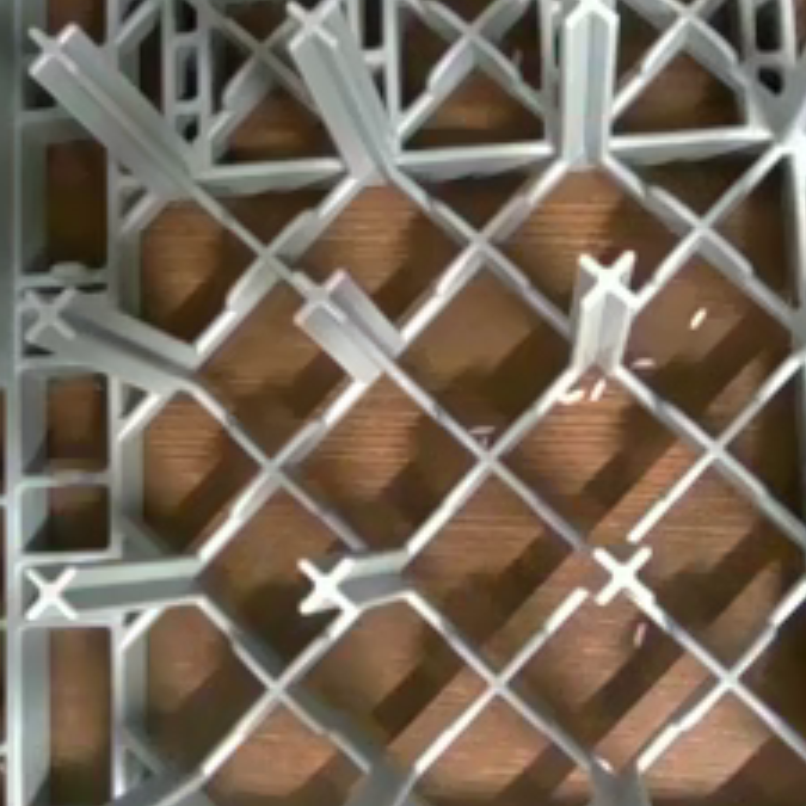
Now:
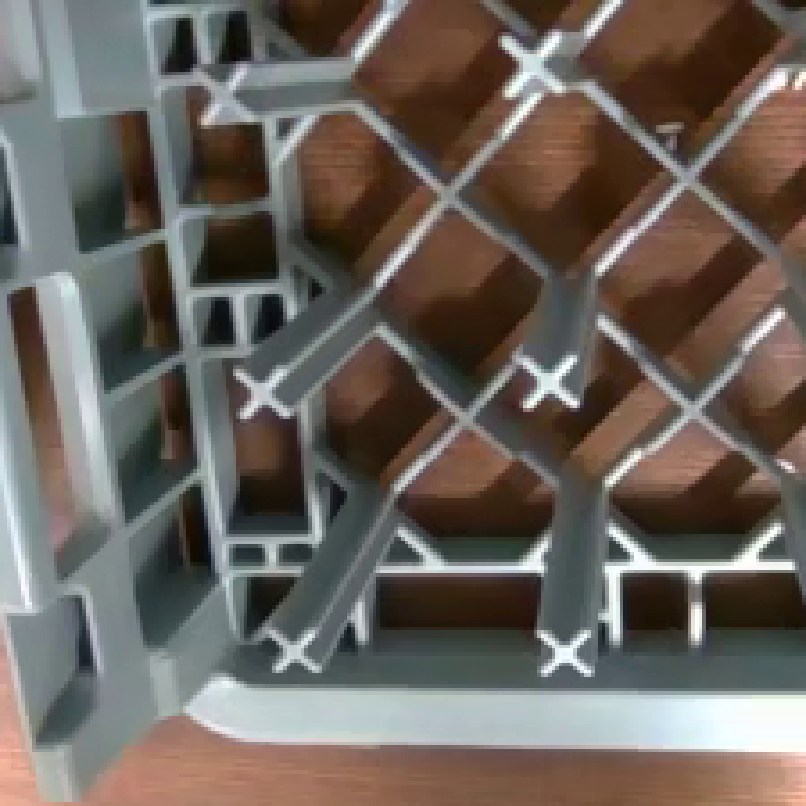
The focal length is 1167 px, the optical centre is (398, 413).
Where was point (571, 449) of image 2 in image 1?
[388, 743]
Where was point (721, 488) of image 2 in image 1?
[538, 790]
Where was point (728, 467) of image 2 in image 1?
[545, 766]
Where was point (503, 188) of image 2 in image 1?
[331, 480]
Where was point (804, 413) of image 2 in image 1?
[616, 710]
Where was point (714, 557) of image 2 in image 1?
out of view
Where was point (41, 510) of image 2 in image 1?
out of view
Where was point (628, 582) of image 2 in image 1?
out of view
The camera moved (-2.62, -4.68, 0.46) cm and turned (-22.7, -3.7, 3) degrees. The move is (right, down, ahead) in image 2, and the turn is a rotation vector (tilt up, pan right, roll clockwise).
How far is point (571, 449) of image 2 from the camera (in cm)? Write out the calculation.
In image 1: (388, 743)
Lens distortion: small
With the camera's turn undone = (388, 743) rotated by (22.7, 3.7, -3) degrees = (468, 270)
Parallax in y = 270 - 449 = -179 px
Pixels from centre = 270 - 413 = -143 px
Depth = (focal length × move down - pixels from centre × move ahead) / parallax = (1167 × (-4.68) - (-143) × 0.46) / (-179) = (-5461.56 - (-65.78)) / (-179) = -5395.78 / (-179) = 30.1 cm
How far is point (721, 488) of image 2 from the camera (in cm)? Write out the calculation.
In image 1: (538, 790)
Lens distortion: small
With the camera's turn undone = (538, 790) rotated by (22.7, 3.7, -3) degrees = (615, 307)
Parallax in y = 307 - 488 = -181 px
Pixels from centre = 307 - 413 = -106 px
Depth = (focal length × move down - pixels from centre × move ahead) / parallax = (1167 × (-4.68) - (-106) × 0.46) / (-181) = (-5461.56 - (-48.76)) / (-181) = -5412.8 / (-181) = 29.9 cm
